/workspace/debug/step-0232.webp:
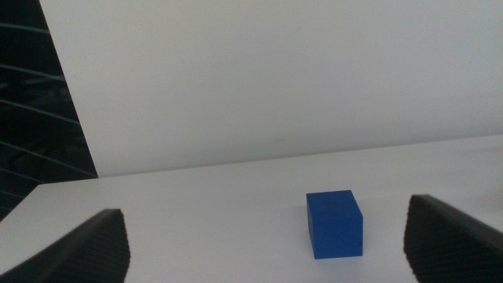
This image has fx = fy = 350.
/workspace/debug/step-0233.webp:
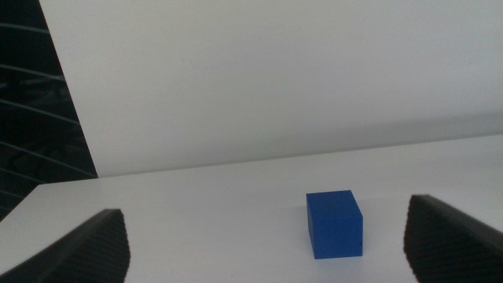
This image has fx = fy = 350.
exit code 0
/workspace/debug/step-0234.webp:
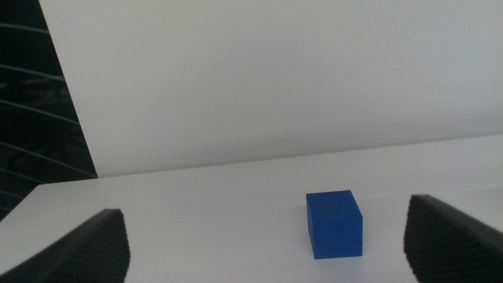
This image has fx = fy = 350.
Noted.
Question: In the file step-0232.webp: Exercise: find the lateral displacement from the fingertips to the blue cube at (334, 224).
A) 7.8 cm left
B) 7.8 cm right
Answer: B

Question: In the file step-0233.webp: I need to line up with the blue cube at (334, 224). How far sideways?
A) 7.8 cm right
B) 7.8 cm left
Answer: A

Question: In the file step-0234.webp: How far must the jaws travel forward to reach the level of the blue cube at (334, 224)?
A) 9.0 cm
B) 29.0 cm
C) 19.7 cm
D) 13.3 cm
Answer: C

